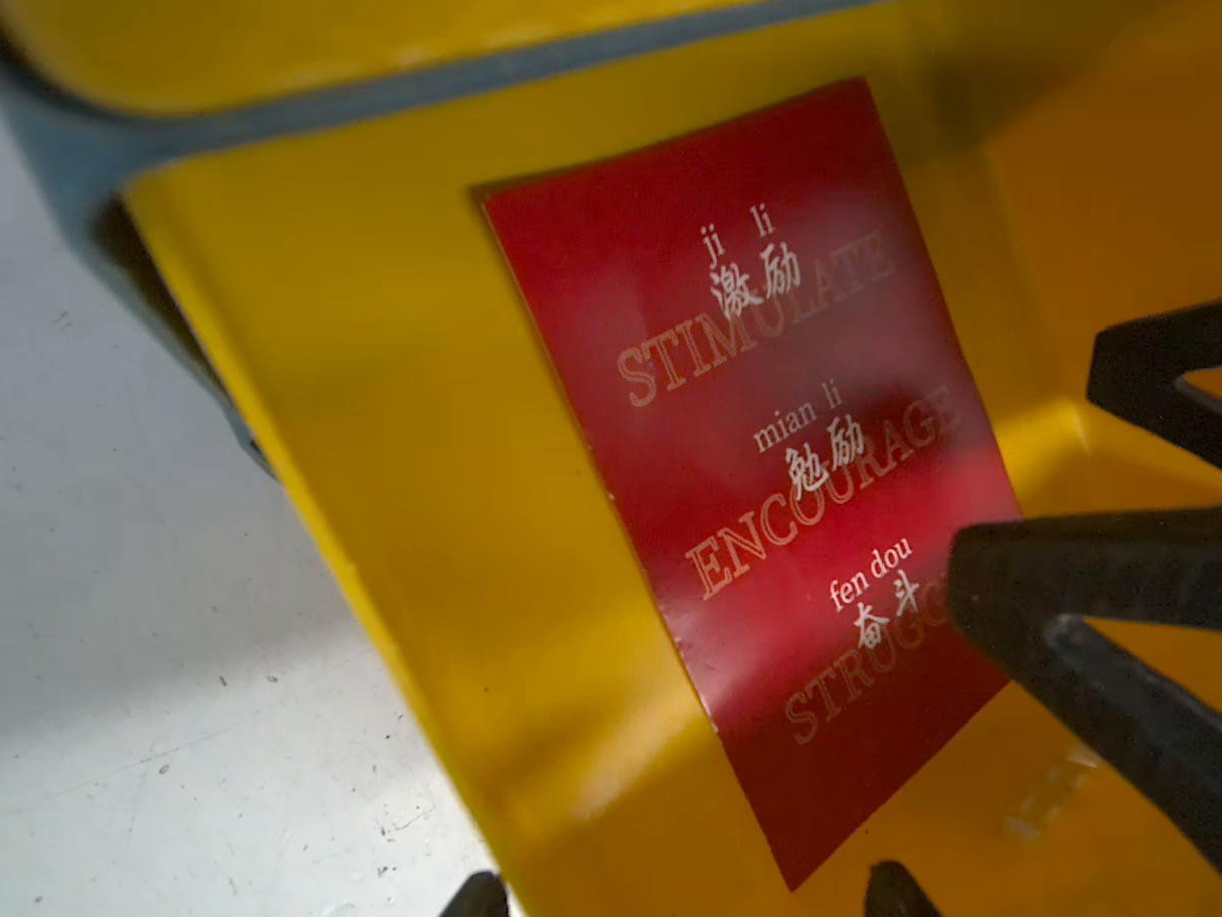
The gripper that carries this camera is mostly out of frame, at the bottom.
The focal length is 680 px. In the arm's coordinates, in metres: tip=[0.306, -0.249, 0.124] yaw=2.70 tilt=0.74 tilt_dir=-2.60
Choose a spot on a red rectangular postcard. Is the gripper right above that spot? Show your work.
Red rectangular postcard: pixel (723, 271)
Where the gripper would land: (590, 820)
Gap right in the image ≈ 0.025 m
Gap up in the image ≈ 0.100 m
Image right, in the arm's axes = (cos(yaw), sin(yaw)) = (cos(2.70), sin(2.70)) = (-0.904, 0.427)
Image up, in the arm's axes = (-sin(yaw), cos(yaw)) = (-0.427, -0.904)
Move = gap right × image right + gap up × image up = 0.025 × (-0.904, 0.427) + 0.100 × (-0.427, -0.904) = (-0.065, -0.080) m
New position = tip + move = (0.306, -0.249) + (-0.065, -0.080) = (0.241, -0.329) m
Length of the move = √((-0.065)² + (-0.080)²) = 0.103 m
Lined up (within 0.02 m)? 0.103 ≥ 0.02, so no
